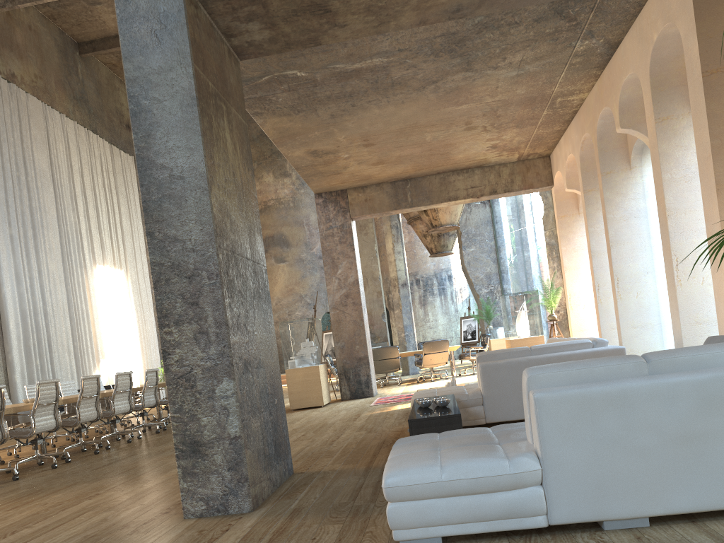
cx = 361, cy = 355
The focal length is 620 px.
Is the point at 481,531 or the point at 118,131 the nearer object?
the point at 481,531

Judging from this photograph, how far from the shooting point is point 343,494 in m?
3.94

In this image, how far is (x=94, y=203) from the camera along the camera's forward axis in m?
18.9

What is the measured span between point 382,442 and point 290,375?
499 cm

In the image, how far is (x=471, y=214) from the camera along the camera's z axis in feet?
57.3

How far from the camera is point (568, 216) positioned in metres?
11.0

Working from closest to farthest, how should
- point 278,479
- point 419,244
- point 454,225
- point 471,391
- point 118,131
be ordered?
point 278,479, point 471,391, point 454,225, point 118,131, point 419,244

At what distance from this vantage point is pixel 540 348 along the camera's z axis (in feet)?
19.5

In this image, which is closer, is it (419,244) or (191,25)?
(191,25)

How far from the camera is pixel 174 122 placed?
3787mm

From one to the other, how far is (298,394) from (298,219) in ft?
52.5

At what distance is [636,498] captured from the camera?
2.61 metres

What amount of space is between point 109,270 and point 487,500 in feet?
62.0

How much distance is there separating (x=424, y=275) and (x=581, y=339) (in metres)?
18.4

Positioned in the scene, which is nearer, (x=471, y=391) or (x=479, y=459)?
(x=479, y=459)

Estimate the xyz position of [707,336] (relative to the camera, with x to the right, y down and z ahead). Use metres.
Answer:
(3.41, -0.19, 6.14)

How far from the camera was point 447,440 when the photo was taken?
10.6 ft

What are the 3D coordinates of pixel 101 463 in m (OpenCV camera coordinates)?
(-2.95, 1.22, 7.03)

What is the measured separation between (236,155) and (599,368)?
299cm

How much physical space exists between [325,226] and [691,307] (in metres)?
6.87

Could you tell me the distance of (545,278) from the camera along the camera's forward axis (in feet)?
97.2

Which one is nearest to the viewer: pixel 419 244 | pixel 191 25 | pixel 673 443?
pixel 673 443

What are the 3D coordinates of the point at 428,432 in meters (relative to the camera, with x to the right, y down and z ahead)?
(0.46, 0.53, 4.32)
